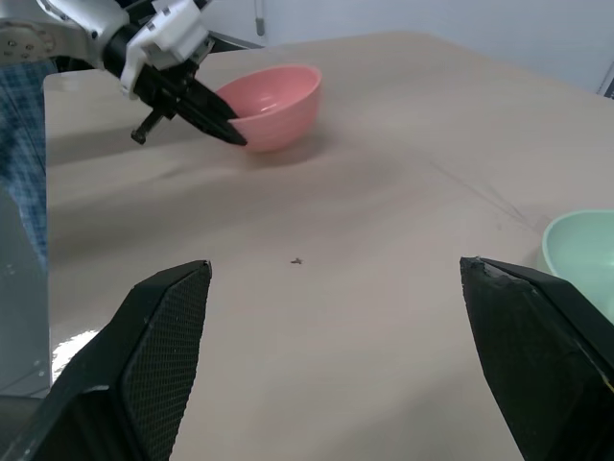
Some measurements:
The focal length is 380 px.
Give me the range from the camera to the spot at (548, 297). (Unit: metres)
0.069 metres

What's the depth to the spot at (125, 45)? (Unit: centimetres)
32.5 centimetres

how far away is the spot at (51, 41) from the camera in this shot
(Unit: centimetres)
32.7 centimetres

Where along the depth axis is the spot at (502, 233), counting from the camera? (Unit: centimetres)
31.7 centimetres

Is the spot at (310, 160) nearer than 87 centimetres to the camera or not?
Yes

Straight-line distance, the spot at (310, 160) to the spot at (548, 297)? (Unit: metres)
0.341 metres

